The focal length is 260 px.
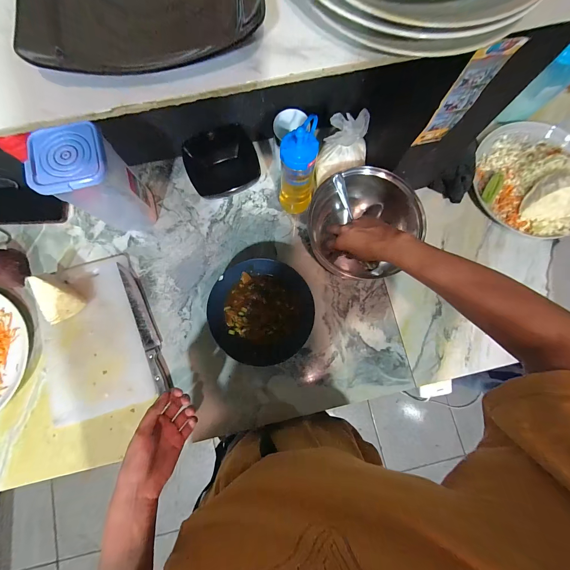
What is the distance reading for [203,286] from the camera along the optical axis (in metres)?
0.543

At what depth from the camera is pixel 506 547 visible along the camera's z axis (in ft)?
0.548

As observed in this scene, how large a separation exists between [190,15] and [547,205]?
674 mm

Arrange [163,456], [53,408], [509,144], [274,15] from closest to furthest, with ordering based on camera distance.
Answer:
[274,15], [163,456], [53,408], [509,144]

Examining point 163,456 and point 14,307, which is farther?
point 14,307

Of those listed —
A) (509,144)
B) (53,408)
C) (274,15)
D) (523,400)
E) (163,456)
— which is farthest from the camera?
(509,144)

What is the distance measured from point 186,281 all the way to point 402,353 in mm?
461

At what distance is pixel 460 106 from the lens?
0.346m

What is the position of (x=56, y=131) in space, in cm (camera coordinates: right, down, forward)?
(-33.4, -22.5, 38.2)

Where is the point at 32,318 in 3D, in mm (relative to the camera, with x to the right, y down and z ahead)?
(-506, 68, 523)

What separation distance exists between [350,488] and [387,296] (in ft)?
1.192

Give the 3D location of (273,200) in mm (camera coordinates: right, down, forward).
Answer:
(-26, -186, 576)

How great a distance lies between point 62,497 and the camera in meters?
1.278

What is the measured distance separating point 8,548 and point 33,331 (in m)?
1.555

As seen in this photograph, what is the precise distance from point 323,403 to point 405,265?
0.303m

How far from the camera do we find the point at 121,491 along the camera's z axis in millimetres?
329

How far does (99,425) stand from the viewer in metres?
0.499

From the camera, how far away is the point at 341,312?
535 millimetres

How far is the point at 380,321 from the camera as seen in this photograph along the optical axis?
1.746 ft

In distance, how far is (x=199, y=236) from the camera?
56.1cm

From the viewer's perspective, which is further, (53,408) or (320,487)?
(53,408)

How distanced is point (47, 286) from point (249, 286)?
1.184 ft

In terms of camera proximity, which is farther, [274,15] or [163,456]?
[163,456]
